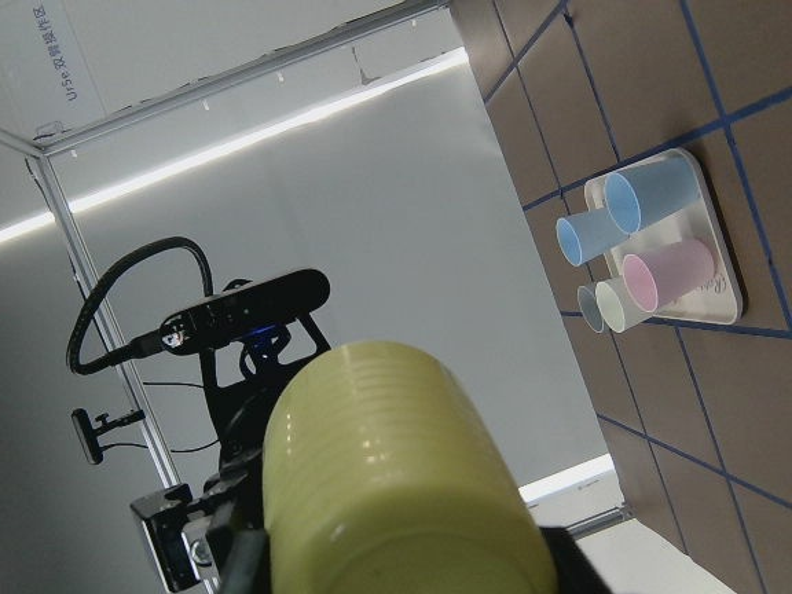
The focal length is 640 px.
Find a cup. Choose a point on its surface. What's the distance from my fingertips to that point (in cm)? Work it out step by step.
Where the fingertips would meet: pixel (401, 560), depth ~ 16.0 cm
Cup: pixel (662, 274), depth ~ 76.2 cm
Forward = object depth - fingertip depth = 76.2 - 16.0 = 60.2 cm
Right of the fingertips ~ 35.4 cm
Down from the fingertips ~ -12.4 cm
Total distance = sqrt(forward**2 + right**2 + down**2) = sqrt(60.2**2 + 35.4**2 + (-12.4)**2) = 70.9 cm
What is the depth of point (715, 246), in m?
0.752
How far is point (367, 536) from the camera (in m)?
0.116
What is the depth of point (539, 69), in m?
1.042
